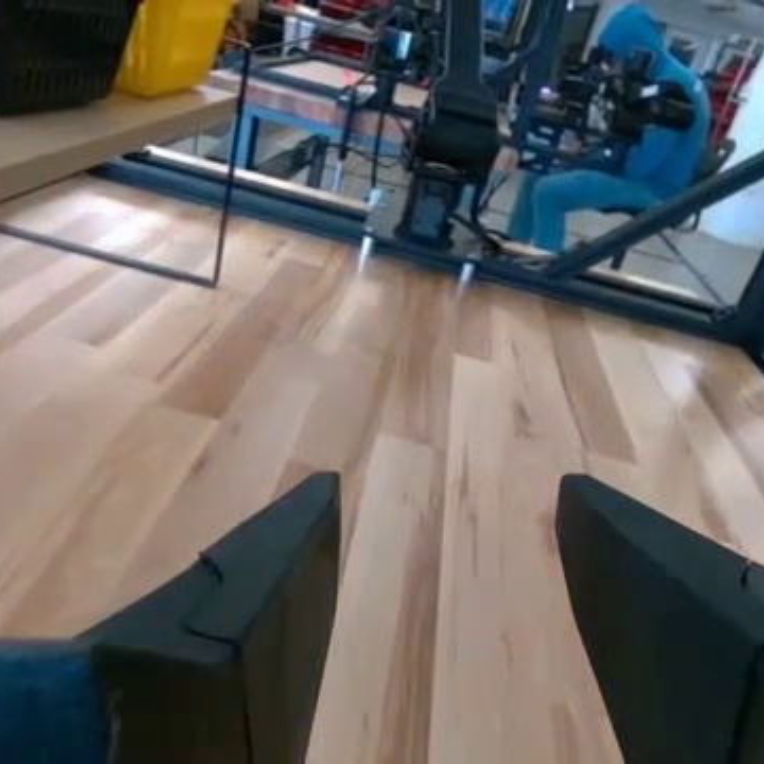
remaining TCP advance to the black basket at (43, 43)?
22.2 cm.
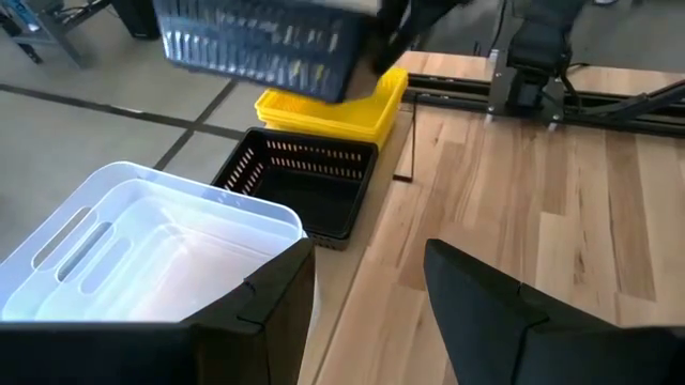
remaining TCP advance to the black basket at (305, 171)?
30.9 cm.
